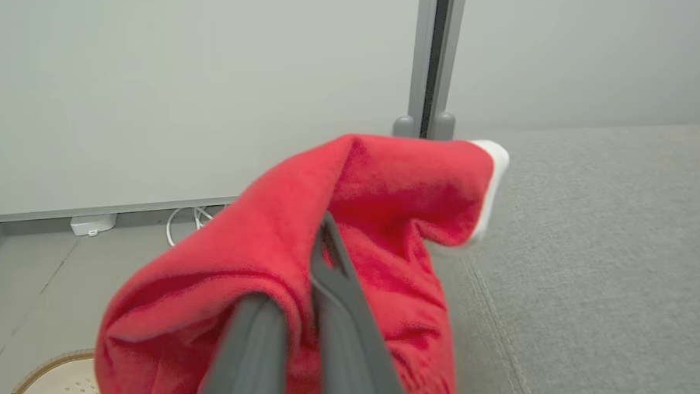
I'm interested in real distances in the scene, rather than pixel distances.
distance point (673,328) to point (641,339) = 2.3 cm
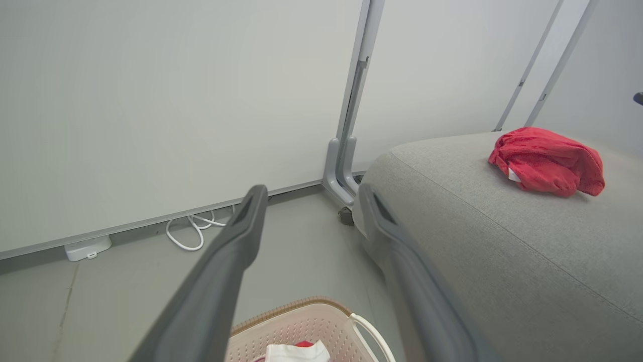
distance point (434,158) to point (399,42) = 44.6 cm
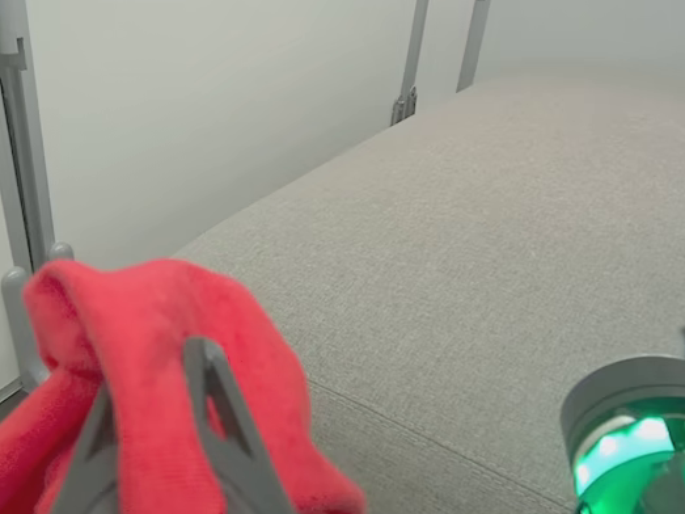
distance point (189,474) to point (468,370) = 41.1 cm
